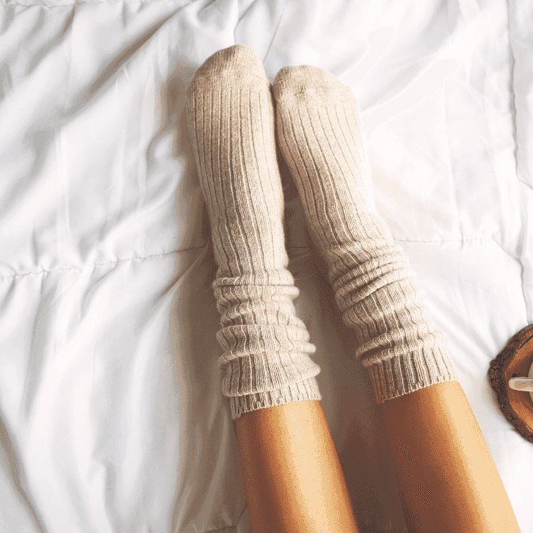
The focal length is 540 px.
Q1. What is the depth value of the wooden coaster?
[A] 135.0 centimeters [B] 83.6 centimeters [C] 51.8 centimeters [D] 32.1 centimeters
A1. C

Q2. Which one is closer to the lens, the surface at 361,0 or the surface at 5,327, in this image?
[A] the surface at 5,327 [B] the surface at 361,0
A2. A

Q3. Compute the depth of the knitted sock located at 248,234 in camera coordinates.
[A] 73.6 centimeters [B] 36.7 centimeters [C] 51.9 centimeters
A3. C

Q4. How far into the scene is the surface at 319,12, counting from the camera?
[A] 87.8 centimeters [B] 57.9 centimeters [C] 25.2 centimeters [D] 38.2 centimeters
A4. B

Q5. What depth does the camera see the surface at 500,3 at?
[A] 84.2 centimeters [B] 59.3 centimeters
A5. B

